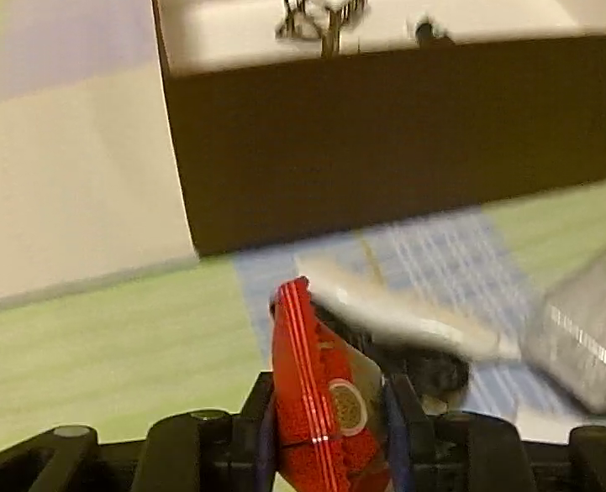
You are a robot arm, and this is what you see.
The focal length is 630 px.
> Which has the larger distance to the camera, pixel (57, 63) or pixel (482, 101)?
pixel (57, 63)
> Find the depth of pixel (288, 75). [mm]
approx. 246 millimeters
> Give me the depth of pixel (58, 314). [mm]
approx. 305 millimeters
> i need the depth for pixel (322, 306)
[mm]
approx. 300 millimeters
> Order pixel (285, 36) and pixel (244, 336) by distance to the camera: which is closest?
pixel (244, 336)
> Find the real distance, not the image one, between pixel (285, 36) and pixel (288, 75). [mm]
approx. 214 millimeters
